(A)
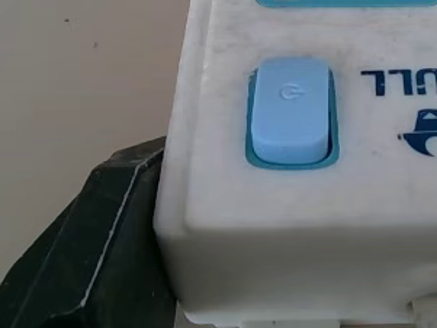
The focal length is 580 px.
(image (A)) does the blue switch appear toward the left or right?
right
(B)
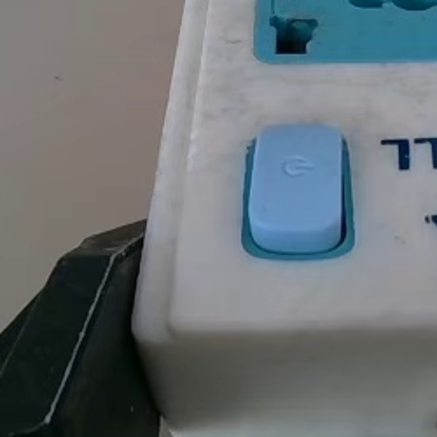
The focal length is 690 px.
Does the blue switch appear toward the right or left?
right
